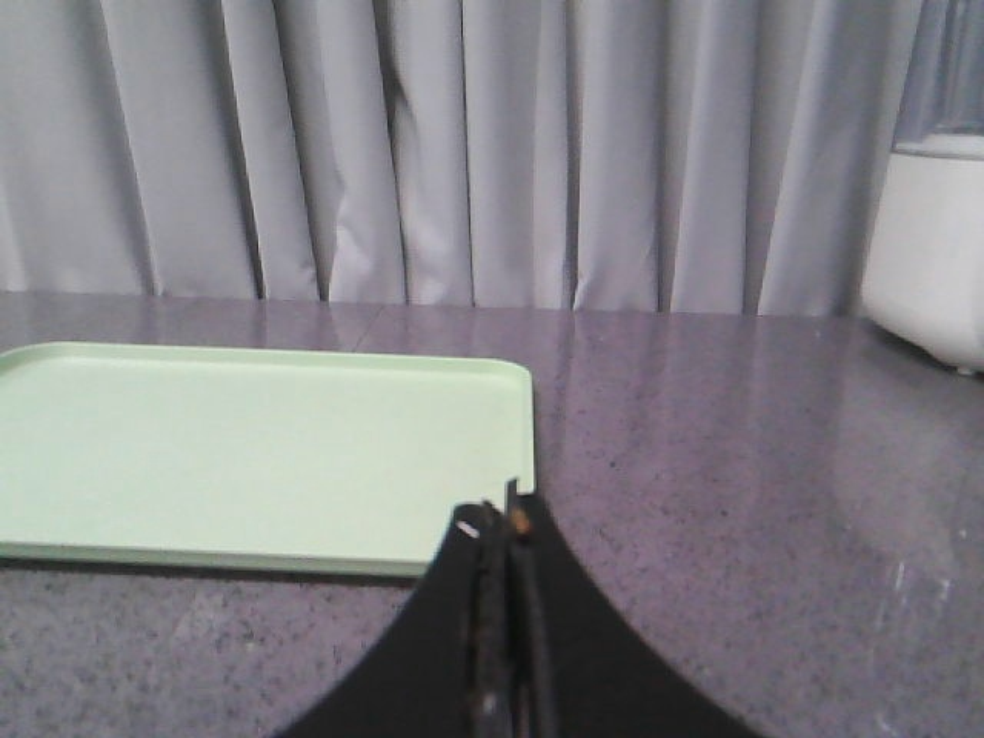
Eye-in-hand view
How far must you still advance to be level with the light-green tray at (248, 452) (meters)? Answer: 0.273 m
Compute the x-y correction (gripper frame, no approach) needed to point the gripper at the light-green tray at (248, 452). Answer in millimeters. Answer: 137 mm to the left, 128 mm down
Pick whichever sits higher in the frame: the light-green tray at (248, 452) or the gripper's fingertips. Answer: the light-green tray at (248, 452)
